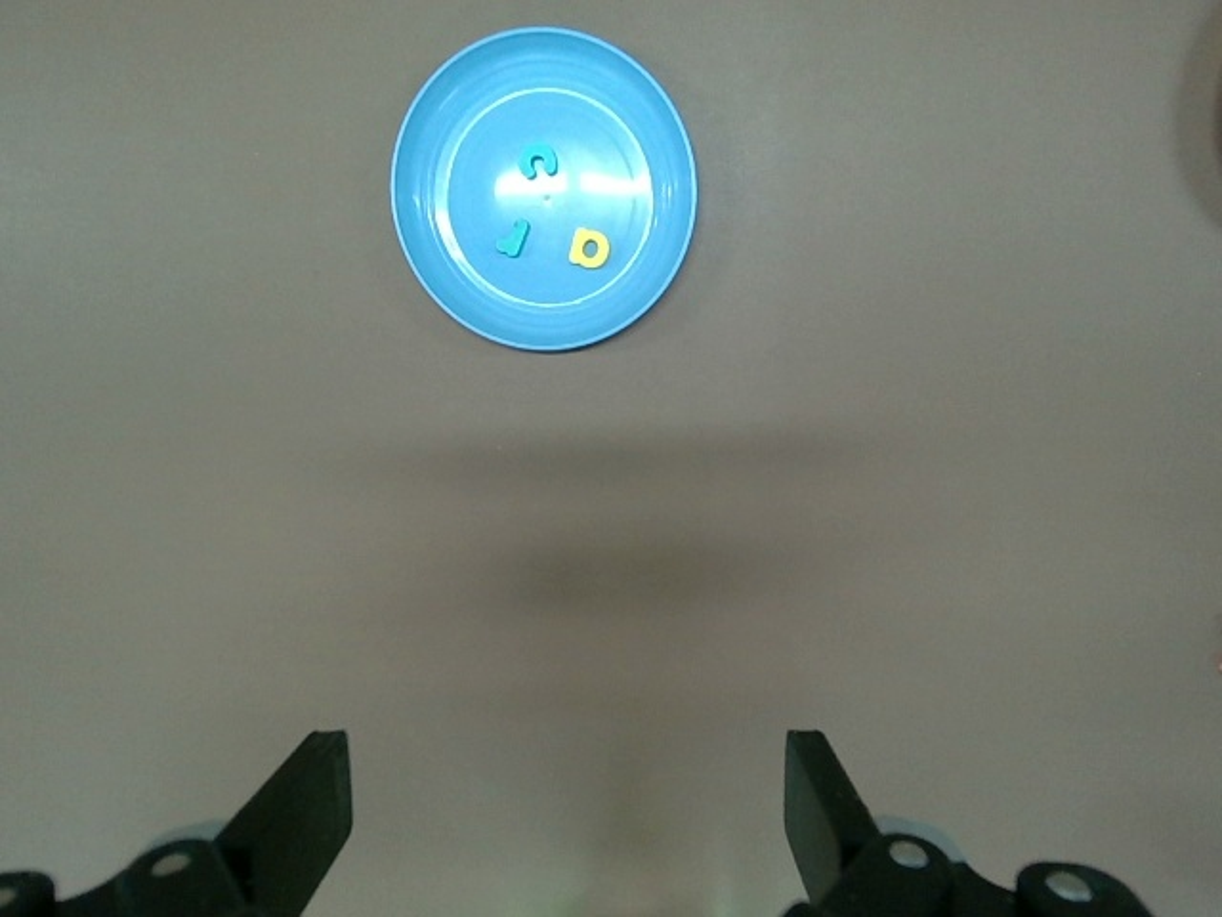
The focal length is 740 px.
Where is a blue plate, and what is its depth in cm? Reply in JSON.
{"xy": [545, 167], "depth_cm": 48.9}
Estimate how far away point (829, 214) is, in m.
0.496
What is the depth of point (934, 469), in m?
0.535
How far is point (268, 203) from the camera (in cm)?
50.7
